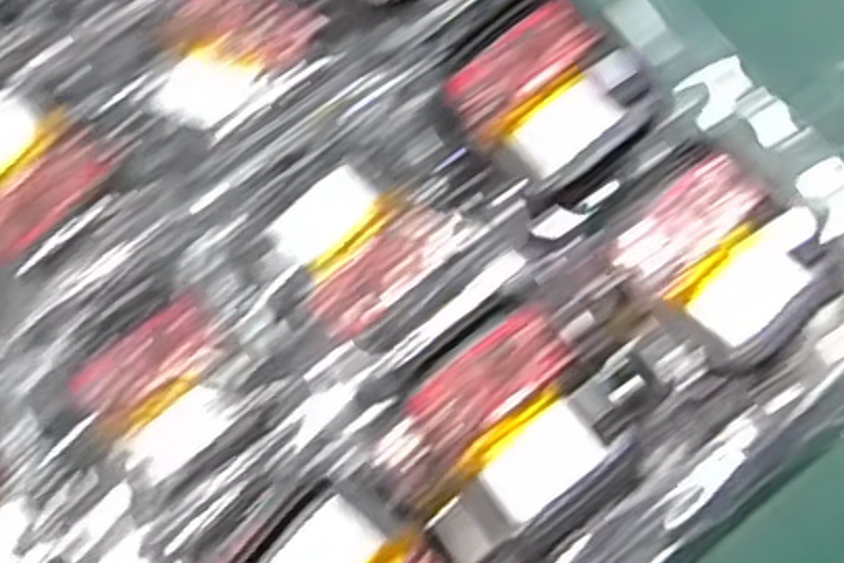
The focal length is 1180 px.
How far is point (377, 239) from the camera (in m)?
0.248
